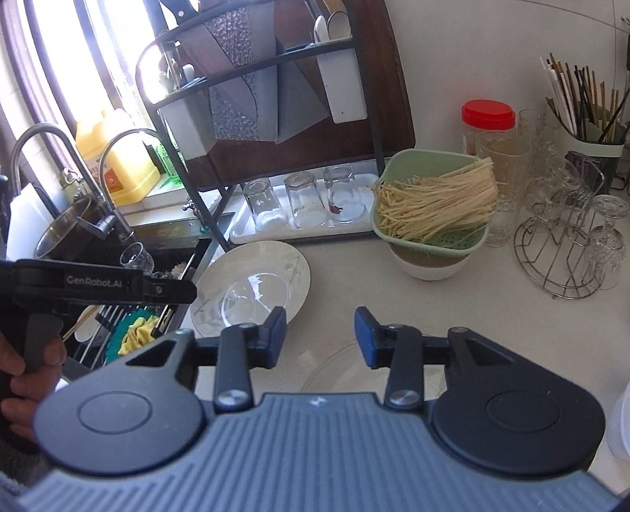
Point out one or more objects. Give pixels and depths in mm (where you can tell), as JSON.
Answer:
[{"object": "white bowl", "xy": [429, 264], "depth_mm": 309}, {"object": "wire glass stand", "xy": [563, 244]}, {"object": "clear glass plate", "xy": [338, 366]}, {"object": "red-lidded jar", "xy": [488, 126], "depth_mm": 356}]

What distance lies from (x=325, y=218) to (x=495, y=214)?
0.902 ft

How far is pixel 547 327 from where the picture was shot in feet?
0.893

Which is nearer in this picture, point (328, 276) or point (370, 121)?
point (370, 121)

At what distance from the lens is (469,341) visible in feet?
0.257

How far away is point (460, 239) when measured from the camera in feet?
0.968

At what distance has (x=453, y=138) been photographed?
0.464m

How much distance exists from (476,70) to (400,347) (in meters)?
0.489

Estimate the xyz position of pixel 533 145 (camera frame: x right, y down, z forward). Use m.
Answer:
(0.339, -0.156, 0.353)

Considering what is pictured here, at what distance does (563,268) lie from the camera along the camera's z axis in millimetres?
315

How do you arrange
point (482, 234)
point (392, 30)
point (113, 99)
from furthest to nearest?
point (113, 99) → point (392, 30) → point (482, 234)

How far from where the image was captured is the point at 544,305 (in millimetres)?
293

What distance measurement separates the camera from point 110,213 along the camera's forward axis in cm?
59.5

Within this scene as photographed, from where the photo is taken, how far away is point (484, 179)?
26.1 centimetres

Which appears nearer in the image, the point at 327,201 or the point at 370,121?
the point at 370,121

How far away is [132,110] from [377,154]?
2.284ft

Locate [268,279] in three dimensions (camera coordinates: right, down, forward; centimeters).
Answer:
(-8.0, 5.6, 44.0)

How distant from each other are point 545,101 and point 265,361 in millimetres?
586
